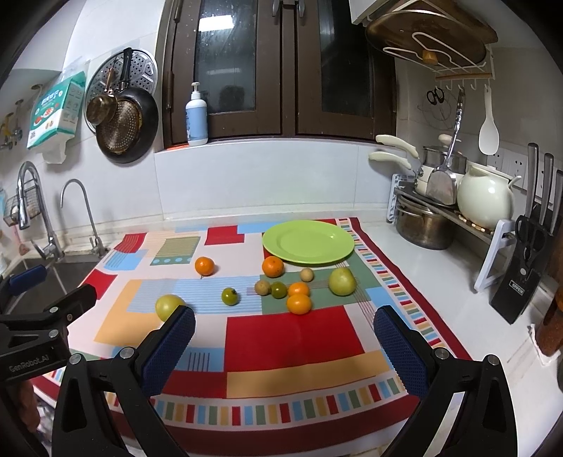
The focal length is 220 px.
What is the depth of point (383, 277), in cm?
40.3
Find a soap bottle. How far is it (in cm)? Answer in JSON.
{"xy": [196, 108], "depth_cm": 46.2}
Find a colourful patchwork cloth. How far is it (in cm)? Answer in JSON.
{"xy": [311, 381], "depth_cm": 22.0}
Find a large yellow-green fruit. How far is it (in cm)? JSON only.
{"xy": [169, 302], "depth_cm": 27.8}
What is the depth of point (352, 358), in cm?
24.7
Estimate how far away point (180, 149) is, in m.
0.51
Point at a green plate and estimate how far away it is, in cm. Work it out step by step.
Location: (298, 242)
Opposite edges: (262, 242), (353, 242)
Size in the image = 353 − 262 = 91 px
True size ≈ 21.7 cm
Distance = focal length × true size ÷ size in the image = 220 × 21.7 ÷ 91 = 52.5 cm
